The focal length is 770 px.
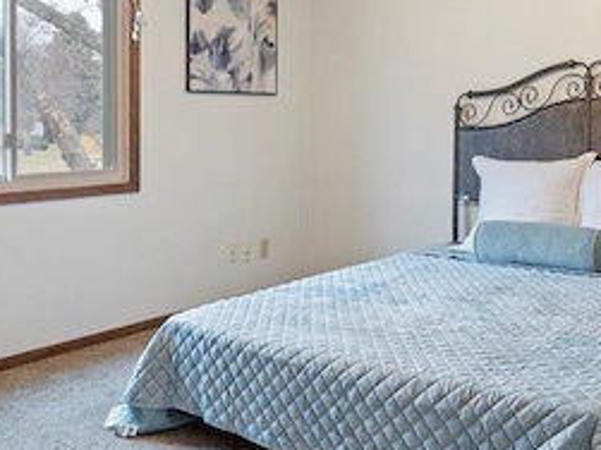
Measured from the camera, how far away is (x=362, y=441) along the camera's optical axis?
6.97 feet

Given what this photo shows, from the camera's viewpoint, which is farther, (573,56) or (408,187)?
(408,187)

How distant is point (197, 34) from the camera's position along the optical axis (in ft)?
13.1

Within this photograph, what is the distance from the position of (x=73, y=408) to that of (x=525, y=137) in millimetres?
2340

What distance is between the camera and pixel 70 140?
3660mm

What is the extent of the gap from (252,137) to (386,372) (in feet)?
8.29

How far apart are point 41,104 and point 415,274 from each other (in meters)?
1.82

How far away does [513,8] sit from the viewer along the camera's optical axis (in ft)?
12.5

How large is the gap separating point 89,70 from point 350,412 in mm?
2286

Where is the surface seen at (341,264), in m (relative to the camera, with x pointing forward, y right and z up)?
(4.71, 0.26, -0.22)

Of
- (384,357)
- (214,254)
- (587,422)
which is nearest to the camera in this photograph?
(587,422)

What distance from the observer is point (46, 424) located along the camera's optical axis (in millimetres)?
2849

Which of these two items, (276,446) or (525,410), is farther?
(276,446)

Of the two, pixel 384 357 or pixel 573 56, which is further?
pixel 573 56

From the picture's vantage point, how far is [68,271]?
144 inches

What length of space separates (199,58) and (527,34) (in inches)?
67.1

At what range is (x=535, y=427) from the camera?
1798 mm

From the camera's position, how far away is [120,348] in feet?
12.2

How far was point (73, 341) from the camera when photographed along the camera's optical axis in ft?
12.1

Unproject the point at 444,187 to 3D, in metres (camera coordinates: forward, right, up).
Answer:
(4.16, 0.79, 0.21)

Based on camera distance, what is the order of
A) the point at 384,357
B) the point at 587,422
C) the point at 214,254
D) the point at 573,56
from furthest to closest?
the point at 214,254 > the point at 573,56 > the point at 384,357 > the point at 587,422

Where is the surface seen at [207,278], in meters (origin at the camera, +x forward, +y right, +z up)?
(4.26, -0.48, -0.27)

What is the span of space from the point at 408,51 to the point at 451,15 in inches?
12.9
